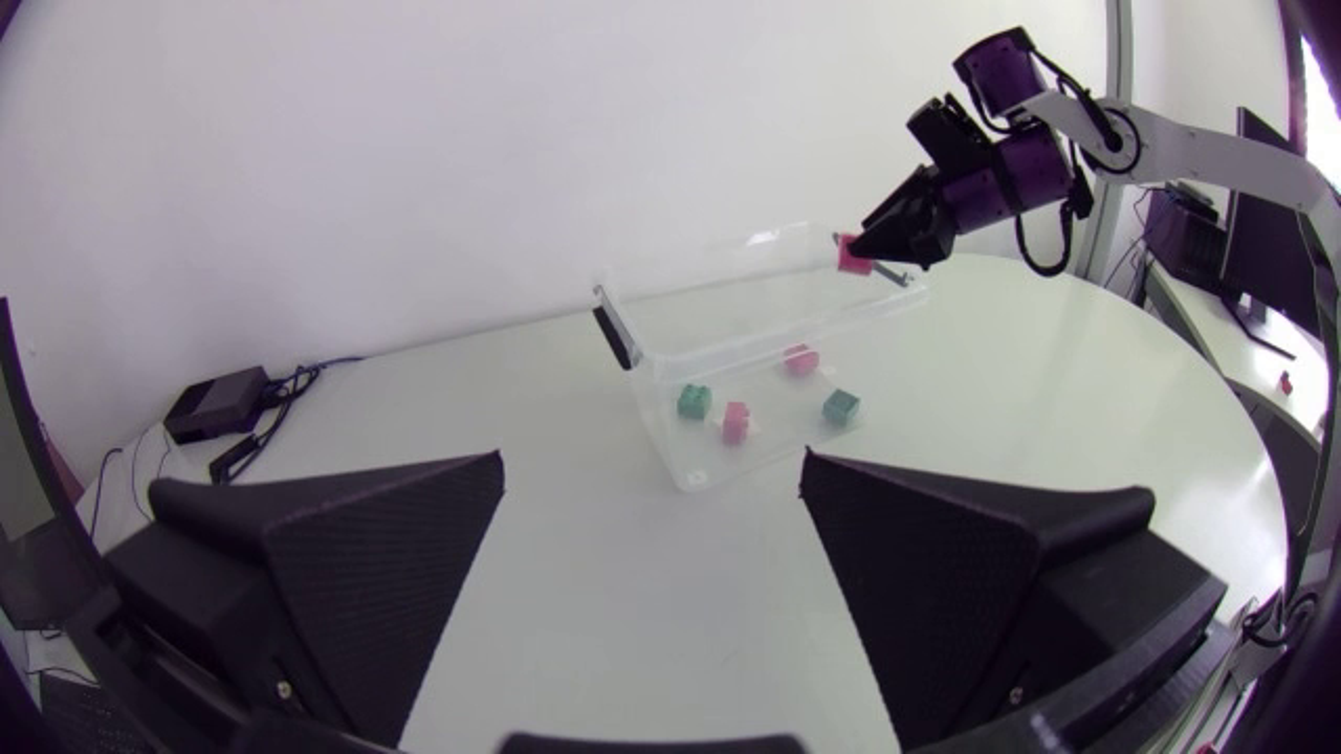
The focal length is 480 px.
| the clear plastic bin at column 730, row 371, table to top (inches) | 7.0 |
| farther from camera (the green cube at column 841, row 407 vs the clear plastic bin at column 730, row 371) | green cube |
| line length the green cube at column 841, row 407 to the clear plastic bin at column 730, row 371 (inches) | 7.5 |
